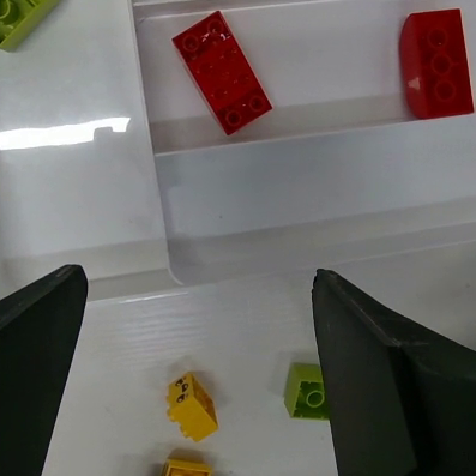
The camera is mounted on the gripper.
[request] What's the grasp width for the flat red studded brick?
[reply] Approx. 3.3 centimeters
[request] Could you tell me how long the flat red studded brick is in the real world?
[reply] Approx. 6.3 centimeters
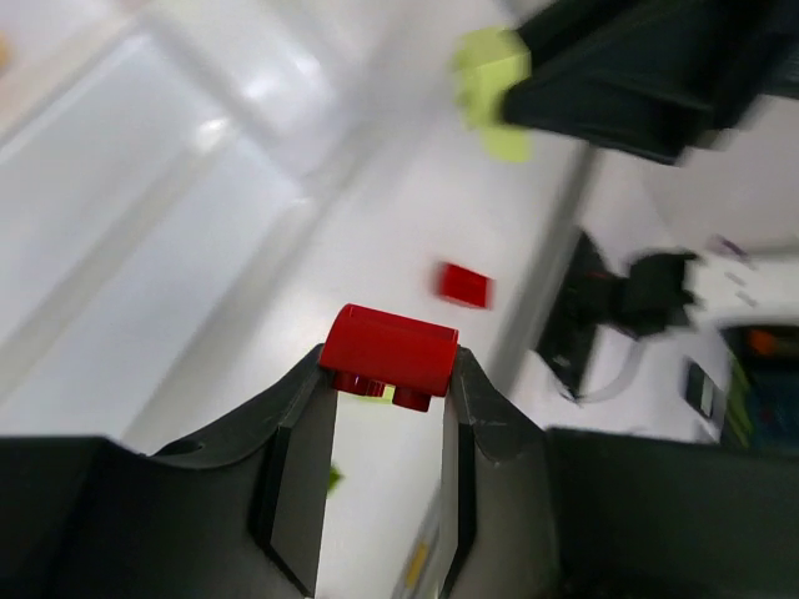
[request] What's the grasp width for the red lego?
[reply] Approx. 2.1 centimeters
[request] Could you tell me how long the red lego is in the real world?
[reply] Approx. 3.2 centimeters
